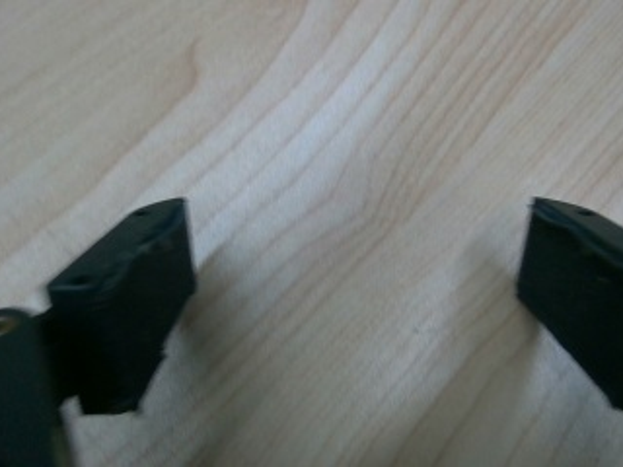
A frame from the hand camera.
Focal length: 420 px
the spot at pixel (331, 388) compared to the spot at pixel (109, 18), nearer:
The spot at pixel (331, 388).
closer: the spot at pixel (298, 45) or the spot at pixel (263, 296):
The spot at pixel (263, 296).
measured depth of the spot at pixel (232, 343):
9.8 centimetres.
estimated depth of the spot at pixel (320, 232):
10.7 centimetres.
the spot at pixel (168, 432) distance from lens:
9.1 centimetres.
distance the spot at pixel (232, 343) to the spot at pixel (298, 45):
9.0 centimetres.
